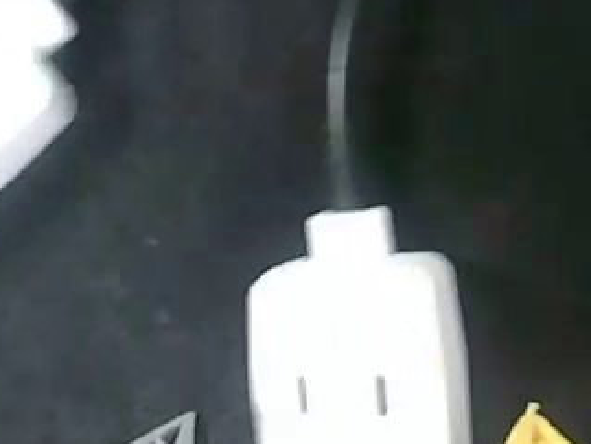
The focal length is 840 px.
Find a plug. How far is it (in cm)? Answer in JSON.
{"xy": [354, 325], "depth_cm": 11.9}
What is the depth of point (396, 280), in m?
0.117
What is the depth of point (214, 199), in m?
0.141
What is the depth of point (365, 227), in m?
0.122
